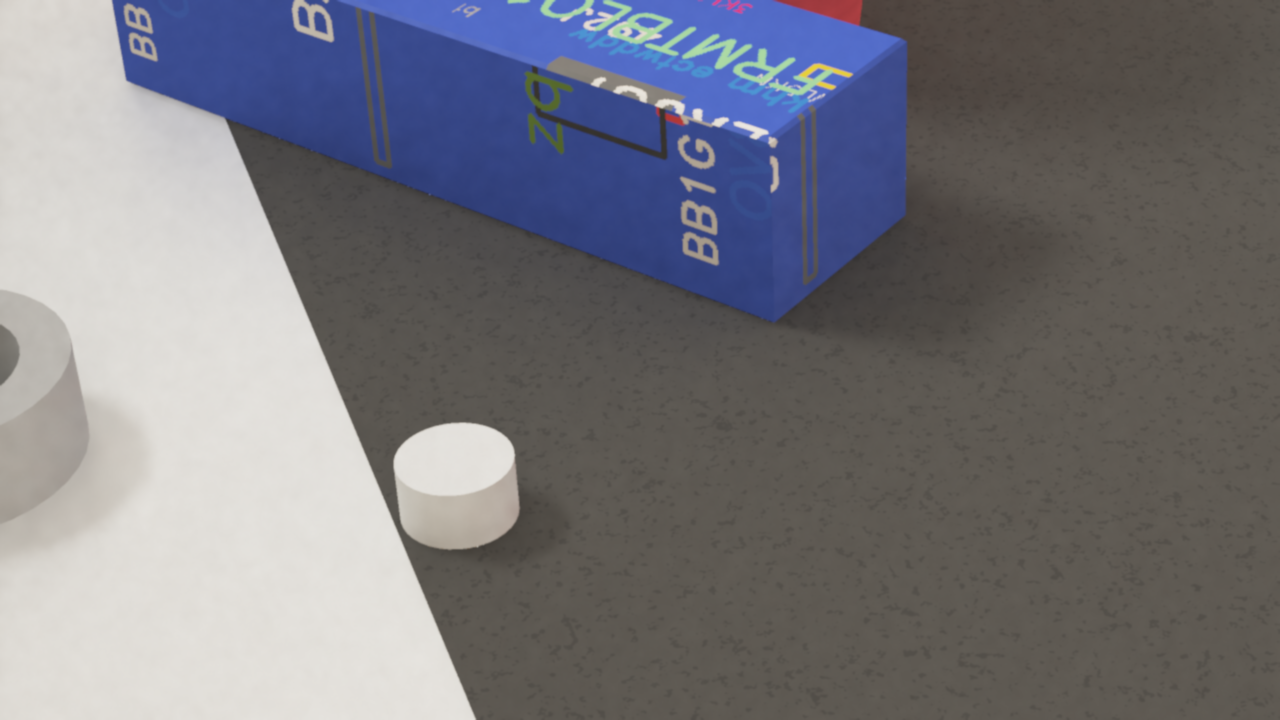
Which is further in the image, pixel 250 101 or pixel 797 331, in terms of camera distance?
pixel 250 101

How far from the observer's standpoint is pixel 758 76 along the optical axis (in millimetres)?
488

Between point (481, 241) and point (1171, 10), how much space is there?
0.17 meters

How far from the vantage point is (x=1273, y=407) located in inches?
18.26

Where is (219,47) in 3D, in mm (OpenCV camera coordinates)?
(-87, -65, 554)

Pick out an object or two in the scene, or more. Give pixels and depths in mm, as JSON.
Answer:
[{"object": "cap", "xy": [457, 486], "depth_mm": 438}]

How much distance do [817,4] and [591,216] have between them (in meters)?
0.08

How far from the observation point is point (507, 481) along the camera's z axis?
441 mm

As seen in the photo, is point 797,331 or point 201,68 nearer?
point 797,331

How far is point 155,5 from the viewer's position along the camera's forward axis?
0.56 meters

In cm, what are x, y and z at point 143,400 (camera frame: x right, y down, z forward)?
(-8.9, 0.7, 48.2)

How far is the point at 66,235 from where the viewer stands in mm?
531

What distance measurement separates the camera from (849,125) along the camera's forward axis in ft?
1.61

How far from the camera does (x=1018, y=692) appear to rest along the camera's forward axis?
407 millimetres

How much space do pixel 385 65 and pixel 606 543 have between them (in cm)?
12.8

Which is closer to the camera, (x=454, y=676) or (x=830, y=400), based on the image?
(x=454, y=676)

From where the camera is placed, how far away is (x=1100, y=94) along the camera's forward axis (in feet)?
1.82

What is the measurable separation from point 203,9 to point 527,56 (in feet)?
0.29
